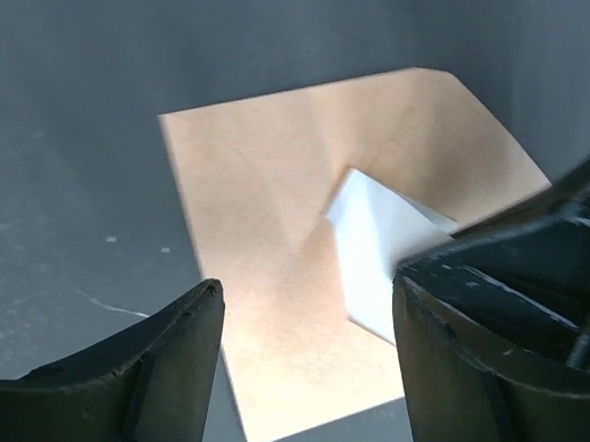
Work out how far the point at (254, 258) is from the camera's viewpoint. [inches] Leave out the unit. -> 7.7
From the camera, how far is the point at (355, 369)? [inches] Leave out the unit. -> 9.1
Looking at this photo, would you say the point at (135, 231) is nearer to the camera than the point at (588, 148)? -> Yes.
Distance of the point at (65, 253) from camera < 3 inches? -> No.
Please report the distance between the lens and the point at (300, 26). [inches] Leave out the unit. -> 6.9
